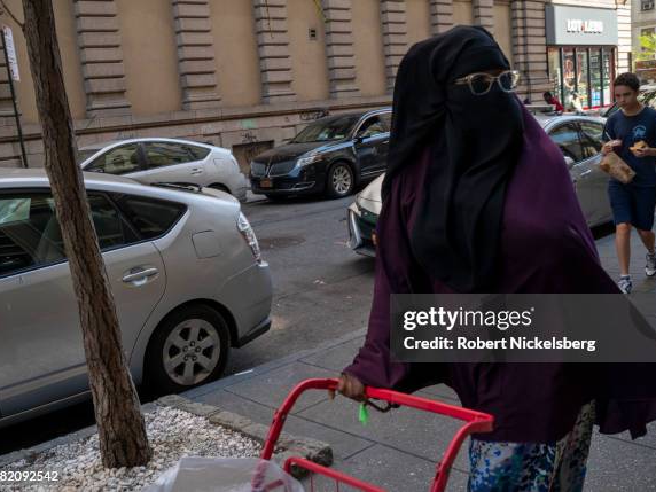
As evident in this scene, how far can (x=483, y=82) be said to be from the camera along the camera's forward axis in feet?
7.25

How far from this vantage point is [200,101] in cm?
2126

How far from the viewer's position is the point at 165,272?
16.7ft

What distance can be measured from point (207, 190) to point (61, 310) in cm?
177

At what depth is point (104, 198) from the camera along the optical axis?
5.09 m

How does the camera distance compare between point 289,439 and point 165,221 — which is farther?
point 165,221

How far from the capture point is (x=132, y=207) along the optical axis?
205 inches

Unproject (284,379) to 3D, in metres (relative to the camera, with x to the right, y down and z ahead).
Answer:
(-0.29, 0.89, 5.28)

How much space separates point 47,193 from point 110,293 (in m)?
1.32

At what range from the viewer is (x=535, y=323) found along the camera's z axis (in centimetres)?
219

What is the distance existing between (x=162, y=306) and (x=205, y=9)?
17.7m

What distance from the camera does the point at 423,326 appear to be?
7.80 ft

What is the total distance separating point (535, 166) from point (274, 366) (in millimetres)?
3667

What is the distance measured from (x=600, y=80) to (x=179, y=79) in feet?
81.5

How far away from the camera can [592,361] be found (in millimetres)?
2245

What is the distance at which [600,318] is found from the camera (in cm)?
228

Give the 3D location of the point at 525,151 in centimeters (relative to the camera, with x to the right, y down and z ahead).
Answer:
(55, -26, 220)

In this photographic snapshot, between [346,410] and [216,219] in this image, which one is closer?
[346,410]

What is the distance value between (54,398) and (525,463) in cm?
327

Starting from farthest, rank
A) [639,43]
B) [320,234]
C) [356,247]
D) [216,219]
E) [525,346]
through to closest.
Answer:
[639,43] → [320,234] → [356,247] → [216,219] → [525,346]

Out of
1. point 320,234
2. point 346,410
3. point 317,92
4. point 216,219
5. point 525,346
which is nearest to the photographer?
point 525,346

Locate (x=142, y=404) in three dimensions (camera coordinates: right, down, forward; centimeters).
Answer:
(-121, 104, 518)

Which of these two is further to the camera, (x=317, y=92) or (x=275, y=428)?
(x=317, y=92)
